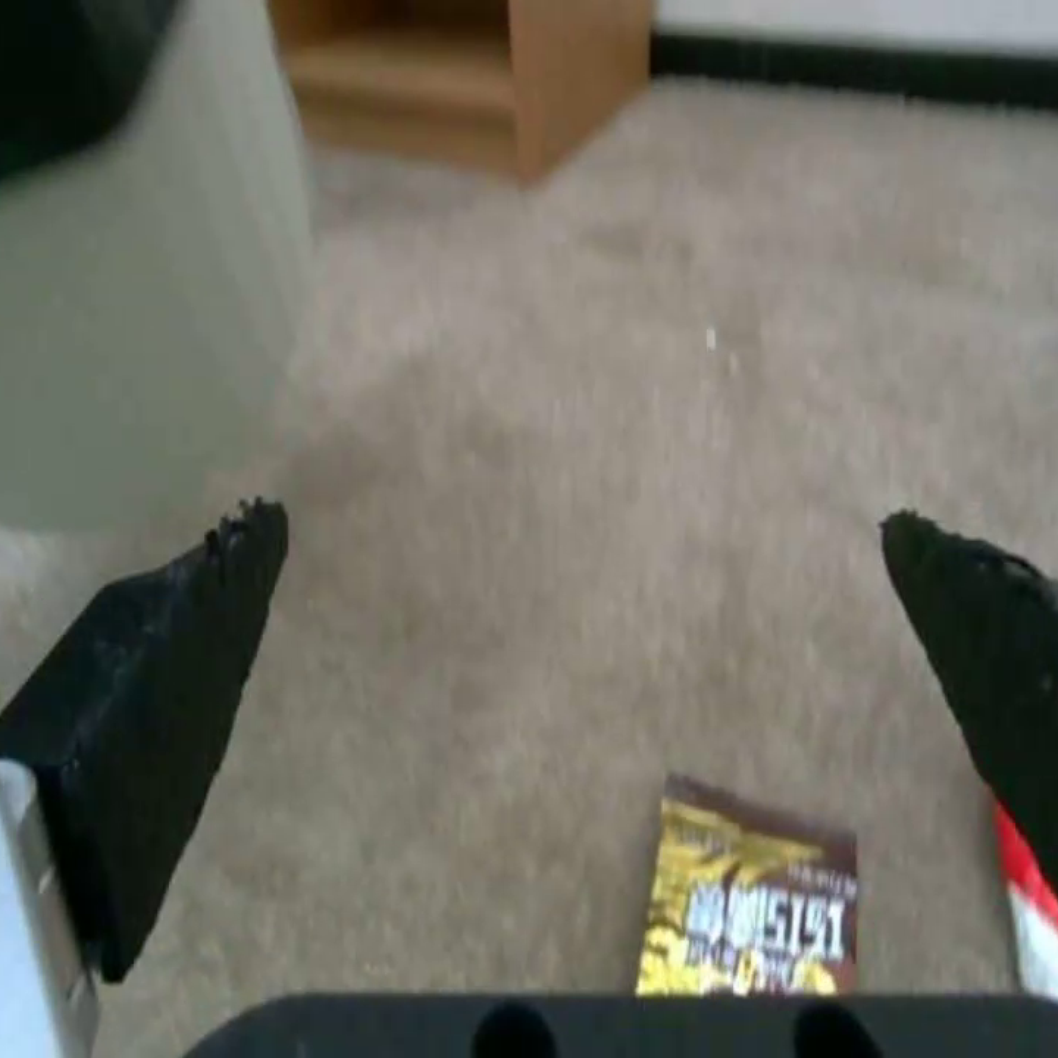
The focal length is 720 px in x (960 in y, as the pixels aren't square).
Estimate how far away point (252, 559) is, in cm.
11.1
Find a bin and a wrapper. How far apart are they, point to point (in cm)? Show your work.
Bin: at (66, 296), depth ~ 19.6 cm
Wrapper: at (751, 913), depth ~ 27.1 cm
Difference in the image plane ~ 26.5 cm
Depth difference = 27.1 - 19.6 = 7.5 cm
Total distance = sqrt(difference in the image plane**2 + depth difference**2) = sqrt(26.5**2 + 7.5**2) = 27.5 cm
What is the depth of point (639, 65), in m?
0.90
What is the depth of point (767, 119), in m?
0.82
